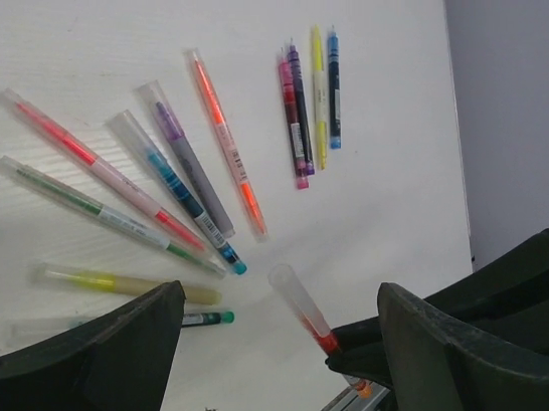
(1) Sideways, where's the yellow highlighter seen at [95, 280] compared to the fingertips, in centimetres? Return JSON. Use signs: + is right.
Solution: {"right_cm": -11.1}
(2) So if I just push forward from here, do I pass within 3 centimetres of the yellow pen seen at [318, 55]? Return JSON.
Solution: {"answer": false}
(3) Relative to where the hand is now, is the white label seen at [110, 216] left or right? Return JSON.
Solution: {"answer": "left"}
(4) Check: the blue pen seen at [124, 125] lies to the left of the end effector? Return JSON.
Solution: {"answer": true}
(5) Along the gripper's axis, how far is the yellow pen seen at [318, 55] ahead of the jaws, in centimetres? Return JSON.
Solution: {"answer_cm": 29.6}
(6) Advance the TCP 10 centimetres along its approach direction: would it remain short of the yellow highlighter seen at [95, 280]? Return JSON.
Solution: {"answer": false}
